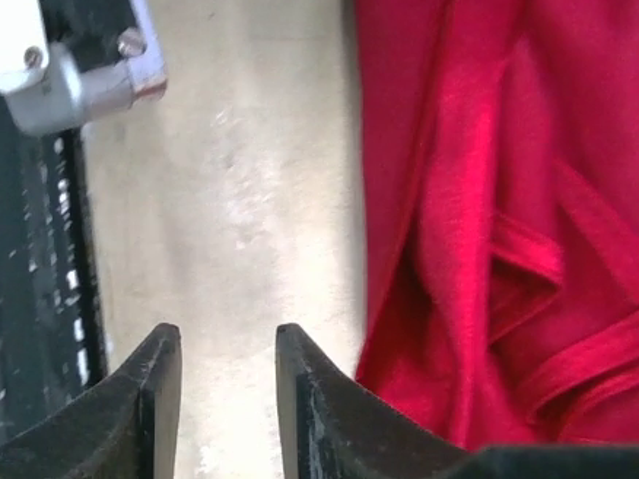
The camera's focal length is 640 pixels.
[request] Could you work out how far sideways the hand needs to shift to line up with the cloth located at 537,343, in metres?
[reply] About 0.088 metres to the right.
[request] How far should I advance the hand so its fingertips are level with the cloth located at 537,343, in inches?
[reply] About 0.6 inches.
